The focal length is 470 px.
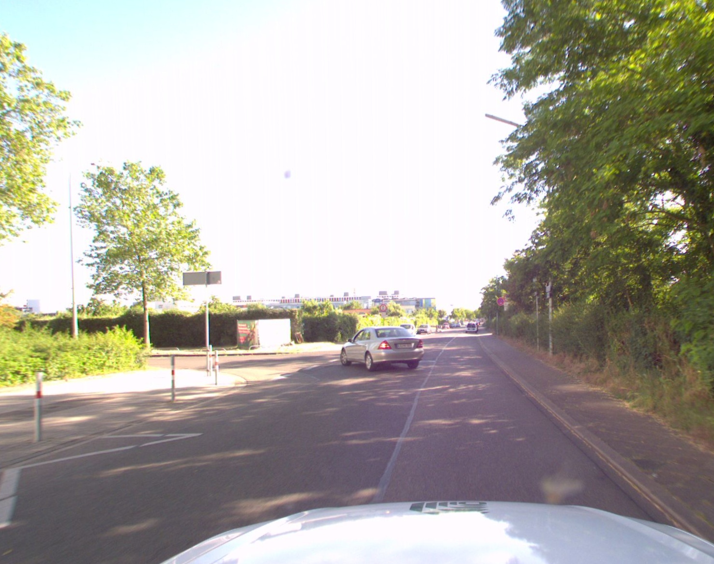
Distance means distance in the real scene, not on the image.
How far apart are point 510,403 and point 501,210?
14.9 ft

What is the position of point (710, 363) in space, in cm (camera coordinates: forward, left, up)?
(581, -502, -112)

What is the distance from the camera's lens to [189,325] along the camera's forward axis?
38582 millimetres

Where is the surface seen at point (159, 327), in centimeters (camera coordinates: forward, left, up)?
(3919, 1456, -363)

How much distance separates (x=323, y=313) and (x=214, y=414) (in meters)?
38.8

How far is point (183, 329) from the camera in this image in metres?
39.0

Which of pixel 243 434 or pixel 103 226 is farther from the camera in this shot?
pixel 103 226

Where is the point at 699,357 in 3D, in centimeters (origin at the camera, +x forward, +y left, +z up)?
(538, -448, -95)

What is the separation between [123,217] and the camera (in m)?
28.9

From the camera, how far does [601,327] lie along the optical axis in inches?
420

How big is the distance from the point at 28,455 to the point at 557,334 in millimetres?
13342

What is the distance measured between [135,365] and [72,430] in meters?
11.8

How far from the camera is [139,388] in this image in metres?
12.7

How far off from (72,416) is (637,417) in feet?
30.7

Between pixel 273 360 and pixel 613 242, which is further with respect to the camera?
pixel 273 360

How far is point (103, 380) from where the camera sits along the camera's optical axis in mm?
15052

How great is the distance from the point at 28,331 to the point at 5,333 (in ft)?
2.56

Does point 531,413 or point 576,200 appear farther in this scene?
point 531,413

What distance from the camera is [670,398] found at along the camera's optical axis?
602 cm

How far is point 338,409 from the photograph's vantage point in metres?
8.17

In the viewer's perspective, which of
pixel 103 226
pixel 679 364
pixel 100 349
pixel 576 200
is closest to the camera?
pixel 576 200

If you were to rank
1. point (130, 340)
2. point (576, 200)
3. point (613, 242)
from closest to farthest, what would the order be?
point (576, 200)
point (613, 242)
point (130, 340)

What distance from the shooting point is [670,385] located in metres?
6.42
